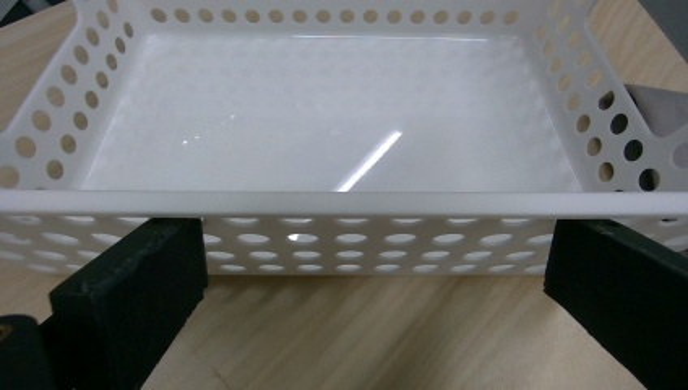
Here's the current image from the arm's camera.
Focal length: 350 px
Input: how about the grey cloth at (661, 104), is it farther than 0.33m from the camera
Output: no
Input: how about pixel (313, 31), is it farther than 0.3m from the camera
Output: no
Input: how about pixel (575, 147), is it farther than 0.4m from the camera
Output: no
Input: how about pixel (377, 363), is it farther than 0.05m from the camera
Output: yes
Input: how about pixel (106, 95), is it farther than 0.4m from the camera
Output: no
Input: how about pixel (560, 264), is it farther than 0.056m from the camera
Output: yes
